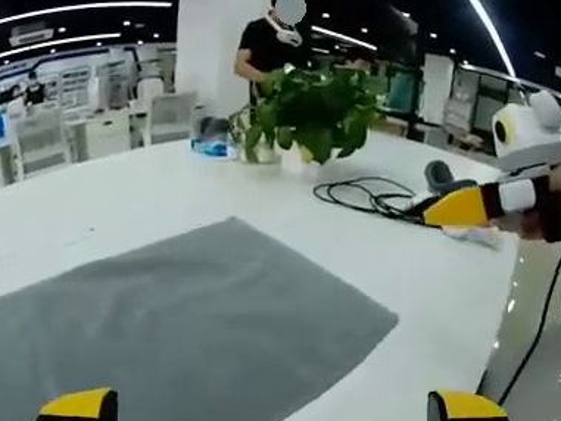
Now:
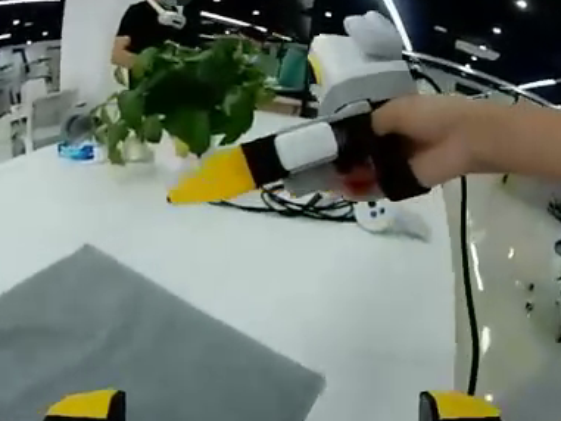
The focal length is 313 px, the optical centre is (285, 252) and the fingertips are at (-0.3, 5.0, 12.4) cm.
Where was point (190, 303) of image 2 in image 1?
[316, 263]
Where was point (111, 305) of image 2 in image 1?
[254, 256]
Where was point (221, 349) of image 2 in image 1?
[331, 292]
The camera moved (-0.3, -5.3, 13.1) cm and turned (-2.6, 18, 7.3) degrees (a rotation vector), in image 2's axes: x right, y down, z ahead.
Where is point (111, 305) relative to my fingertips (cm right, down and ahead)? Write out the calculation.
In image 1: (254, 256)
Lens distortion: too large to triangulate
Depth ~ 28.0 cm
Right of the camera ~ -17.7 cm
Down from the camera ~ 5.4 cm
Offset = (right, down, depth) - fingertips = (-17.7, 5.4, 28.0) - (-0.3, 5.0, 12.4) = (-17.4, 0.4, 15.6) cm
Between the fingers? no
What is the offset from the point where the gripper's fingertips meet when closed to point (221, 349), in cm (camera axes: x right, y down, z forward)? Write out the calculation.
In image 1: (331, 292)
Lens distortion: too large to triangulate
Depth ~ 26.1 cm
Right of the camera ~ -5.6 cm
Down from the camera ~ 8.5 cm
Offset = (right, down, depth) - fingertips = (-5.6, 8.5, 26.1) - (-0.3, 5.0, 12.4) = (-5.3, 3.5, 13.7) cm
Between the fingers? no
